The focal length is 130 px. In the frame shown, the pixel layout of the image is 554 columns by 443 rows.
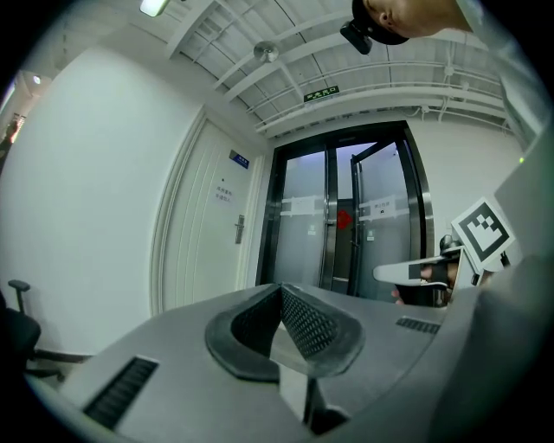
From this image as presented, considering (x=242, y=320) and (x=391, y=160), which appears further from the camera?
(x=391, y=160)

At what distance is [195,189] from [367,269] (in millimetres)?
1810

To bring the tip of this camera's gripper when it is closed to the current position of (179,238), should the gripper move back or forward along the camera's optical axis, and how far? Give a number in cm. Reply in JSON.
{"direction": "forward", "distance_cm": 82.0}

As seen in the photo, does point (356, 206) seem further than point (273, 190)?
No

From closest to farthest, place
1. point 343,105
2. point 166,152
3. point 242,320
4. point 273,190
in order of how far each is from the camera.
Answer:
point 242,320 → point 166,152 → point 343,105 → point 273,190

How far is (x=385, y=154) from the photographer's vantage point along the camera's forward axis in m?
1.153

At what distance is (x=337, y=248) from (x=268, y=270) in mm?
918

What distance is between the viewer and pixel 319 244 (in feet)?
4.516

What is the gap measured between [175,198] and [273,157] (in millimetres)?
1492

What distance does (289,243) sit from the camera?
5.260 ft

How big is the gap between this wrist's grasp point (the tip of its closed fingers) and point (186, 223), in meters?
1.166

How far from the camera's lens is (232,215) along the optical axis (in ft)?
4.532

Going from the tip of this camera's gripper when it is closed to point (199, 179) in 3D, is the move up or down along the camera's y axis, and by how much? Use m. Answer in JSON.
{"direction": "up", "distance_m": 0.427}

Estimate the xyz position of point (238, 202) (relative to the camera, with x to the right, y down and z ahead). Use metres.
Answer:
(-0.437, -0.211, 1.441)

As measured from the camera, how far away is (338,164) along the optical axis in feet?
4.734

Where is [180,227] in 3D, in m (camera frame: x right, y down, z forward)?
(-0.797, 0.061, 0.937)

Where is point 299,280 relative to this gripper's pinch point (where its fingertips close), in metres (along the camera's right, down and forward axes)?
(0.258, 0.647, 1.317)

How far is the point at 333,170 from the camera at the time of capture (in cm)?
142.8

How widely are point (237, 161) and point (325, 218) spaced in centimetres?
118.5

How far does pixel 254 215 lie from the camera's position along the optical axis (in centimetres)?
157.6

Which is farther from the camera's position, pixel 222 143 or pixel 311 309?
pixel 222 143

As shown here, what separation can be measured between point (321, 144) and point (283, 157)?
61.5 cm

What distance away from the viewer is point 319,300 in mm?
75

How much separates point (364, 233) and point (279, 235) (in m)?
1.018

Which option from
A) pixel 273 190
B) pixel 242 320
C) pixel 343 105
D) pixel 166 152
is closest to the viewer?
pixel 242 320

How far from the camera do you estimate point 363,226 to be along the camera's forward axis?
1209 mm

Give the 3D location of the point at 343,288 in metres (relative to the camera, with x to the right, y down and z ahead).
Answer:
(0.692, 0.713, 1.193)
